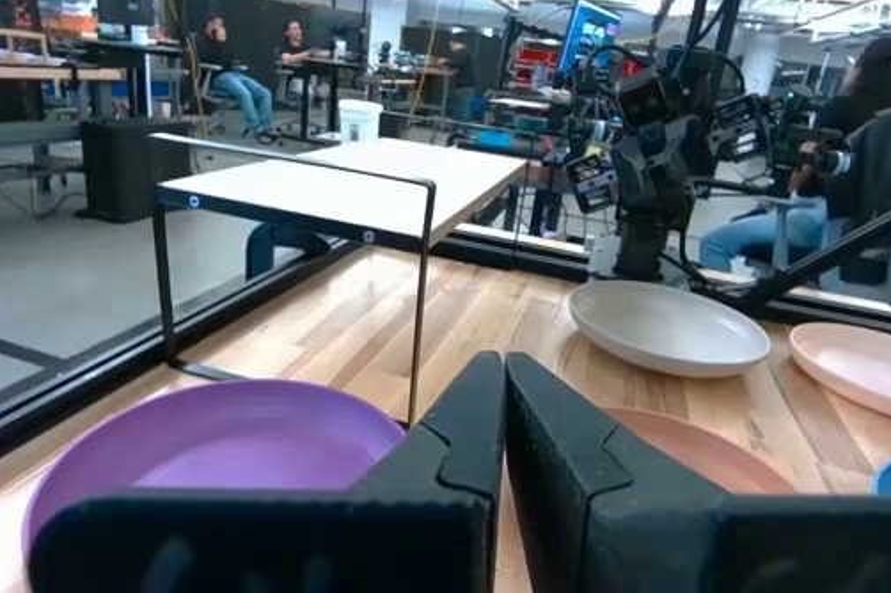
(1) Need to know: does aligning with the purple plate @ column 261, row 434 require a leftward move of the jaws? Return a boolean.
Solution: true
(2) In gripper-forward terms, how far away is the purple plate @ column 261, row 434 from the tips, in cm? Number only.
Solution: 22.0
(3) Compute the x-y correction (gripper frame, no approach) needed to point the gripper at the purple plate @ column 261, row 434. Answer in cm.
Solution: left: 13.8, down: 16.8
